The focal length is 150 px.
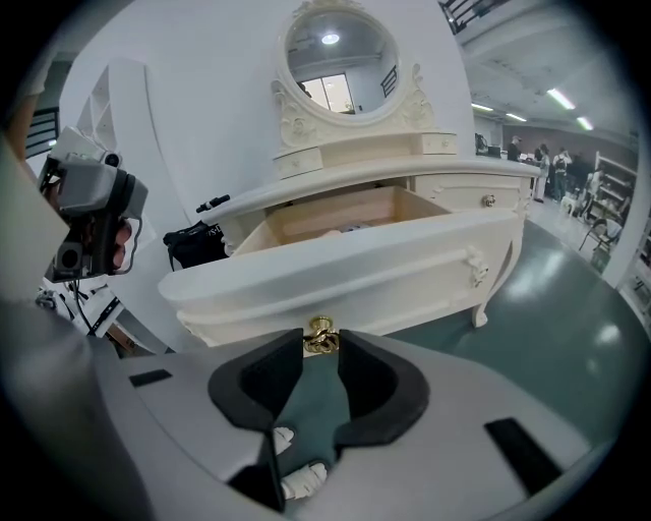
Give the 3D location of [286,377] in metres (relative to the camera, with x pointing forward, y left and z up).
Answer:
(0.084, 0.025, -0.077)

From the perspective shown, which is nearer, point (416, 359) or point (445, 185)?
point (416, 359)

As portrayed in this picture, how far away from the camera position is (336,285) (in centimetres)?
11.3

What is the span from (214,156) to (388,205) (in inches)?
31.84

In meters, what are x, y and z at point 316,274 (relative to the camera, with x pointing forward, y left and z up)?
(0.109, 0.005, -0.011)

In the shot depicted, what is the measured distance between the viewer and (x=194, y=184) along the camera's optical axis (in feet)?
2.083

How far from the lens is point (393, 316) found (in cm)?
12.6

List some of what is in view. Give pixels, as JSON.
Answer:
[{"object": "small brass knob", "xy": [319, 335]}]

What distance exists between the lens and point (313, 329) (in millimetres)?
124

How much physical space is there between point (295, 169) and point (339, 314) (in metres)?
0.532

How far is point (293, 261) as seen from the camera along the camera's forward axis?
0.113 m

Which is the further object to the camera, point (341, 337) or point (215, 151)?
point (215, 151)

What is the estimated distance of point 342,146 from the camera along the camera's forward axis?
47.7 cm

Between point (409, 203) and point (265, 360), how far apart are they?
0.325m

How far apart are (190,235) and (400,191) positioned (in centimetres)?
68.7

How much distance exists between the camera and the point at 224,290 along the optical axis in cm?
11.0

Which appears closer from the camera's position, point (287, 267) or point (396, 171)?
point (287, 267)

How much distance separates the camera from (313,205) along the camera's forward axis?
0.360 metres
